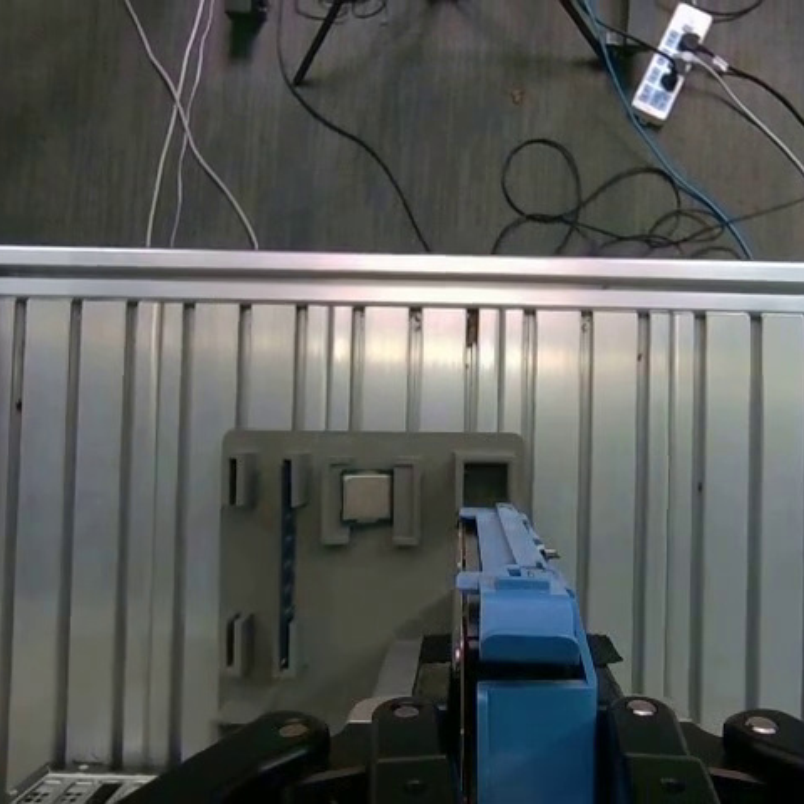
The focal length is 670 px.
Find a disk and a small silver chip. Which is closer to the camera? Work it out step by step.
Disk: at (523, 645), depth ≈ 12.1 cm
Small silver chip: at (367, 498), depth ≈ 44.3 cm
Compare the depths: 12.1 < 44.3
Closer: disk
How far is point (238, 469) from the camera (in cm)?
43.2
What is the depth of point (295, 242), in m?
1.31
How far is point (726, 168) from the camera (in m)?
1.32
